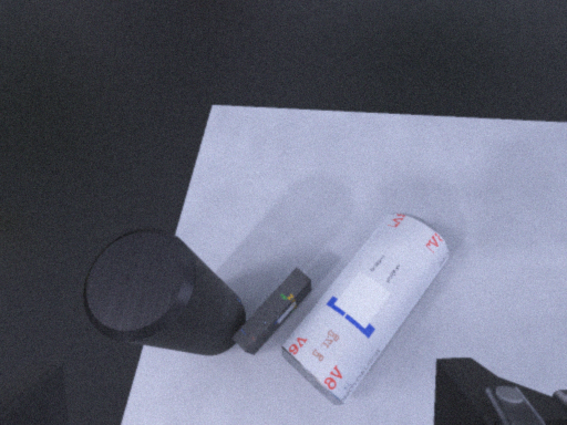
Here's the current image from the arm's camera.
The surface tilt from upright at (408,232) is 77 degrees.
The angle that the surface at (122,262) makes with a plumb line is 90 degrees.
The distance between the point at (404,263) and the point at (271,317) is 3.8 in.
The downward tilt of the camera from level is 65 degrees.
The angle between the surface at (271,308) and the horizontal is 0 degrees.
